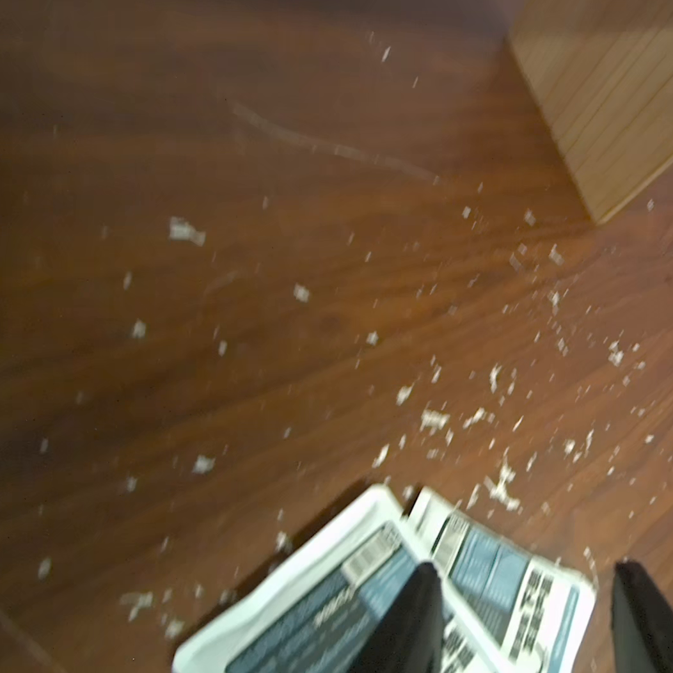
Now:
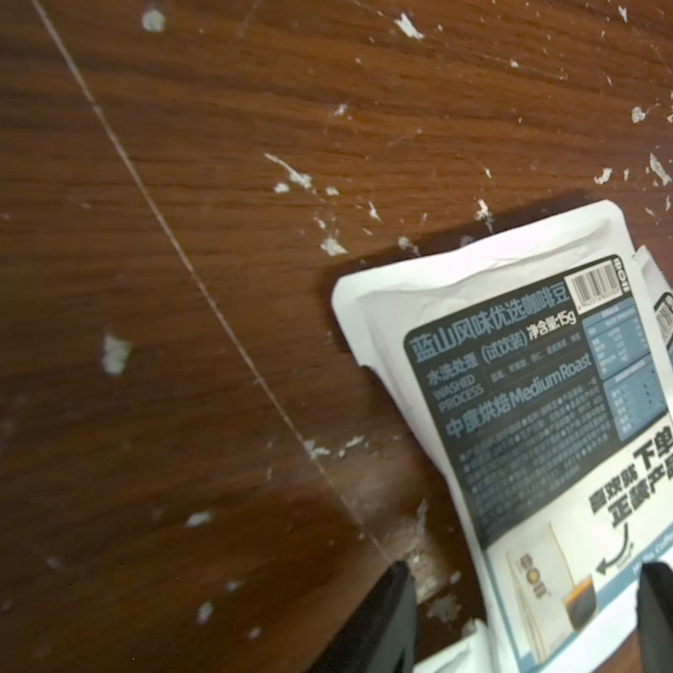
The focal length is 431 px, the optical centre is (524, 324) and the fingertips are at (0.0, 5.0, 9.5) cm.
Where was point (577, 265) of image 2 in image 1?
[351, 551]
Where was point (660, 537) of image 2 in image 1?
out of view
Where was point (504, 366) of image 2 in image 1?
[298, 655]
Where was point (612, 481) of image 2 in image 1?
out of view
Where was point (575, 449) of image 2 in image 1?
out of view
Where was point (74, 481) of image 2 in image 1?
out of view
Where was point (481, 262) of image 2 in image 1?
[278, 586]
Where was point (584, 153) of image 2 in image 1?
[360, 450]
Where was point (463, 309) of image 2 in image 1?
[264, 630]
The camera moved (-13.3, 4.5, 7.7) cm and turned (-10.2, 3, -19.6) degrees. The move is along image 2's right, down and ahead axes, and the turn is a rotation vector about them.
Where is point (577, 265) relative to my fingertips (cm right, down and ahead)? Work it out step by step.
Same point in image 1: (351, 551)
Lens distortion: small
Without the rotation = (351, 551) rotated by (10.2, -3, 19.6) degrees = (284, 396)
Shift in x = 284 - 577 = -293 px
Pixels from centre = 284 - 524 = -240 px
Depth = (focal length * move right - pixels from centre * move ahead) / shift = (431 * (-13.3) - (-240) * 7.7) / (-293) = (-5732.3 - (-1848)) / (-293) = -3884.3 / (-293) = 13.3 cm
Right of the camera = (x - centre x) * depth / focal length = (577 - 524) * 13.3 / 431 = 1.6 cm
Down from the camera = (y - centre y) * depth / focal length = (265 - 324) * 13.3 / 431 = -1.8 cm
Offset = (right, down, depth) - fingertips = (1.6, -1.8, 13.3) - (0.0, 5.0, 9.5) = (1.6, -6.8, 3.8) cm
Would closing now pinch that exact spot? no
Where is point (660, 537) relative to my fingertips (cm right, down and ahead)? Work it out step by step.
Same point in image 1: out of view, so can't triangulate
Depth by eye: about 14.4 cm
Right of the camera: about 4.5 cm
Down from the camera: about 6.6 cm
Offset = (right, down, depth) - fingertips = (4.5, 6.6, 14.4) - (0.0, 5.0, 9.5) = (4.5, 1.6, 4.9) cm
Would closing now pinch that exact spot? no
